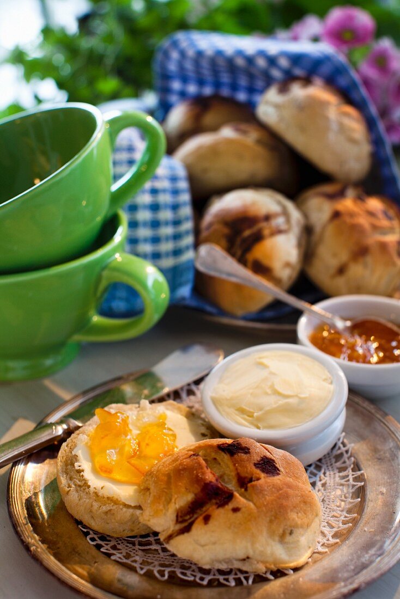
Prompt: So which is larger, the white ramekin of butter at [278, 398] or else the spoon handle at [248, 277]?
A. the spoon handle
B. the white ramekin of butter
Response: A

Prompt: I need the width of the bread roll at [232, 506].
A. 20 millimetres
B. 85 millimetres
C. 32 millimetres
D. 52 millimetres
Response: B

Prompt: Find the distance between the spoon handle at [248, 277] and the camera.
A. 1216 millimetres
B. 617 millimetres
C. 2396 millimetres
Response: B

Prompt: The white ramekin of butter at [278, 398] is how far from the camera?
A. 501 millimetres
B. 1155 millimetres
C. 761 millimetres
Response: A

